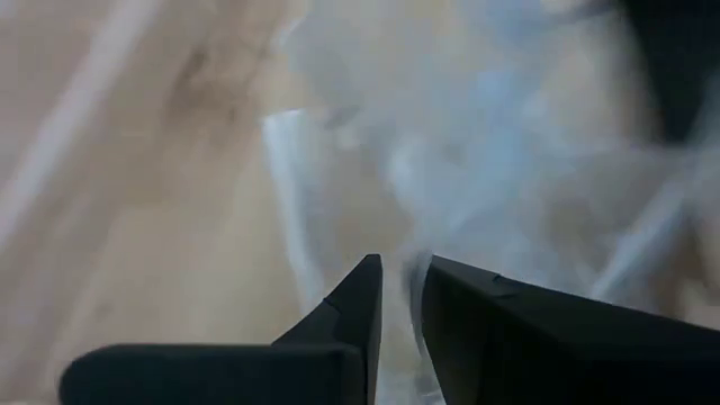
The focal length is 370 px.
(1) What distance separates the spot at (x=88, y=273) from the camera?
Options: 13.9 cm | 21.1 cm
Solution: 13.9 cm
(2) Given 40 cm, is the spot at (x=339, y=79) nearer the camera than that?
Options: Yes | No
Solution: Yes
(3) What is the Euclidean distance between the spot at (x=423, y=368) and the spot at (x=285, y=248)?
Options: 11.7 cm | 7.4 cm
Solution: 7.4 cm
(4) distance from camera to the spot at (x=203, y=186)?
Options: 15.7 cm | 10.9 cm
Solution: 15.7 cm
